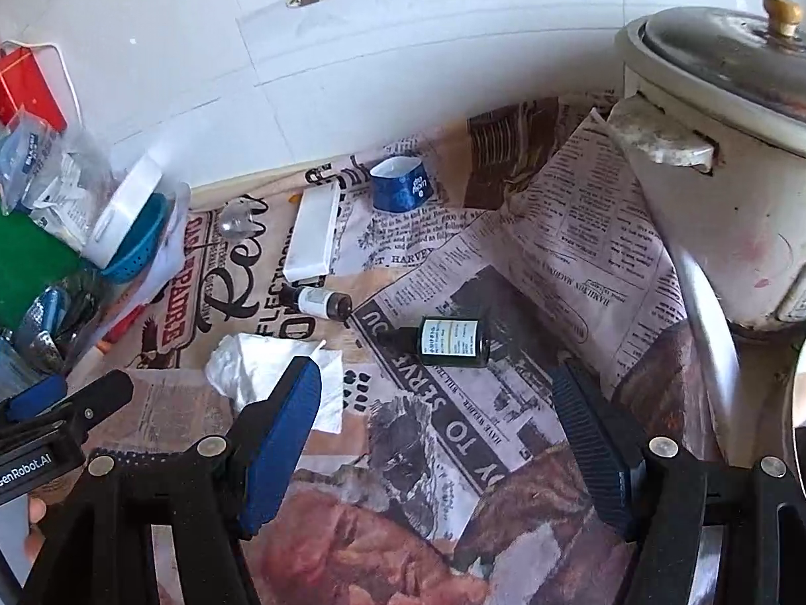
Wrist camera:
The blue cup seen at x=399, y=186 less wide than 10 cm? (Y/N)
Y
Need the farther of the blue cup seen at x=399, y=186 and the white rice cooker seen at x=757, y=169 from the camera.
the blue cup
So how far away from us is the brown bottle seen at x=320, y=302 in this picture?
about 36 cm
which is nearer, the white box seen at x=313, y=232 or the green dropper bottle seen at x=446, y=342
the green dropper bottle
